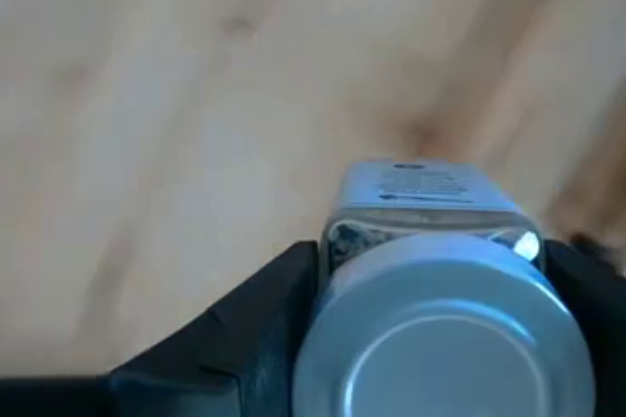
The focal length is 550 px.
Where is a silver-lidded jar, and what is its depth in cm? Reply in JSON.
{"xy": [446, 380], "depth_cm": 7.1}
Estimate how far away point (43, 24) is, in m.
0.218
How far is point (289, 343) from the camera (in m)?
0.077
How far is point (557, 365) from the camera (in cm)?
7.3
